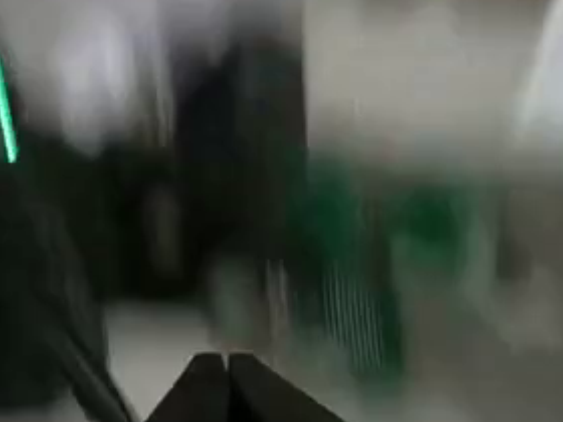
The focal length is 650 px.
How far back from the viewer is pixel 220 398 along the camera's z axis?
0.271 ft

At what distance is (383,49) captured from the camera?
401mm

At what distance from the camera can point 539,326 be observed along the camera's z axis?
34.2cm

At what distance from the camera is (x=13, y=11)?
544 mm

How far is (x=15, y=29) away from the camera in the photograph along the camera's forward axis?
0.540m

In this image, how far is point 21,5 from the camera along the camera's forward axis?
542 mm

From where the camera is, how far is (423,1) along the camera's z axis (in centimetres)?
39.7

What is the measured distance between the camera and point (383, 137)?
392 millimetres

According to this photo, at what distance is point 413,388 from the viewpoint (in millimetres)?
355
